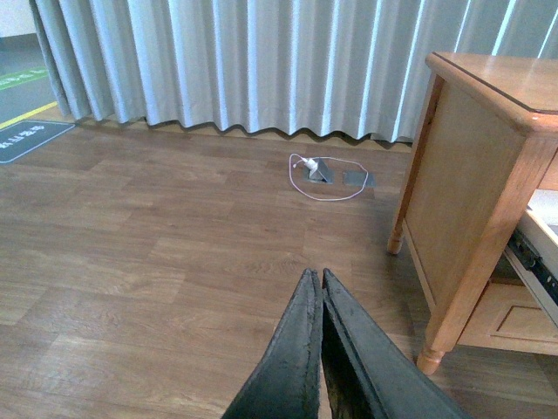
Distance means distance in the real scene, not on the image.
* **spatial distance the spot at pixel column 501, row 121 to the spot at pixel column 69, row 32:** 168 centimetres.
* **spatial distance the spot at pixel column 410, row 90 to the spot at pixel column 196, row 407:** 145 centimetres.
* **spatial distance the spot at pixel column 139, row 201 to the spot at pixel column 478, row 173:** 101 centimetres.
